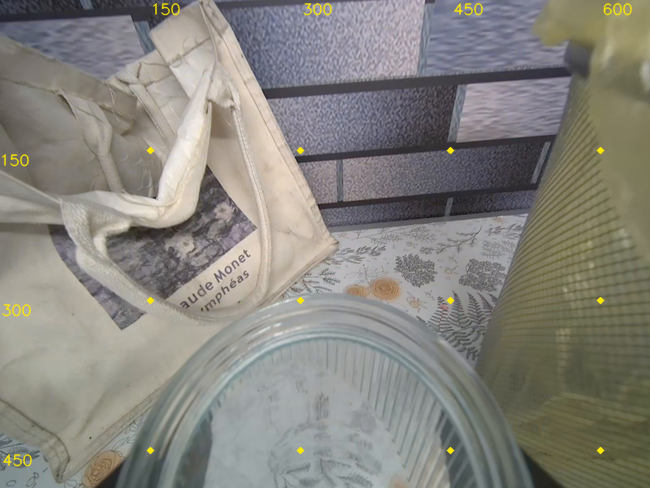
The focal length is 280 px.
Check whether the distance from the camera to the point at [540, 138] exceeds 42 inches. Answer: nope
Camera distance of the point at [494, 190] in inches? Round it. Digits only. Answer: 20
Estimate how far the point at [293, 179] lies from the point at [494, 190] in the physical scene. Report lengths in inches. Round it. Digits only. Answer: 15
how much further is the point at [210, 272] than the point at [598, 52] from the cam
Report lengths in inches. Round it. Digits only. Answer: 8
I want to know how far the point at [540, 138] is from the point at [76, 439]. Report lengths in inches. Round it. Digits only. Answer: 28
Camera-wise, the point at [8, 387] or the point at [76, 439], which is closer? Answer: point at [8, 387]
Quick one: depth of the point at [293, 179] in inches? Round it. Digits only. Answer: 15
